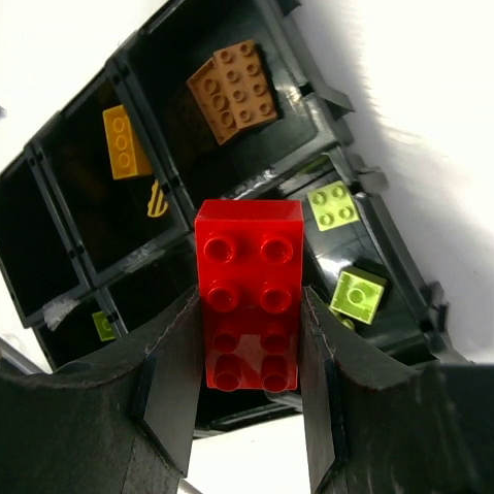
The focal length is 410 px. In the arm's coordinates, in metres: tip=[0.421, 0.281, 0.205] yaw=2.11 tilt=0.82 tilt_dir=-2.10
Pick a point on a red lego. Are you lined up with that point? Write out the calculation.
Red lego: pixel (249, 238)
Spot straight below the gripper: (252, 294)
Gap right in the picture: about 0.009 m
Gap up in the picture: about 0.024 m
Picture right, in the arm's axes = (cos(yaw), sin(yaw)) = (cos(2.11), sin(2.11)) = (-0.513, 0.858)
Picture up, in the arm's axes = (-sin(yaw), cos(yaw)) = (-0.858, -0.513)
Move = gap right * picture right + gap up * picture up = 0.009 * (-0.513, 0.858) + 0.024 * (-0.858, -0.513) = (-0.025, -0.005) m
Target = tip + move = (0.421, 0.281) + (-0.025, -0.005) = (0.396, 0.276) m
Length of the move = sqrt((-0.025)^2 + (-0.005)^2) = 0.025 m
Lined up (within 0.02 m)? 0.025 >= 0.02, so no
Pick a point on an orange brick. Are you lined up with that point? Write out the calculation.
Orange brick: pixel (129, 161)
Spot straight below the gripper: (252, 294)
Gap right in the picture: about -0.216 m
Gap up in the picture: about 0.054 m
Picture right, in the arm's axes = (cos(yaw), sin(yaw)) = (cos(2.11), sin(2.11)) = (-0.513, 0.858)
Picture up, in the arm's axes = (-sin(yaw), cos(yaw)) = (-0.858, -0.513)
Move = gap right * picture right + gap up * picture up = -0.216 * (-0.513, 0.858) + 0.054 * (-0.858, -0.513) = (0.064, -0.213) m
Target = tip + move = (0.421, 0.281) + (0.064, -0.213) = (0.485, 0.068) m
Length of the move = sqrt(0.064^2 + (-0.213)^2) = 0.222 m
Lined up (within 0.02 m)? 0.222 >= 0.02, so no
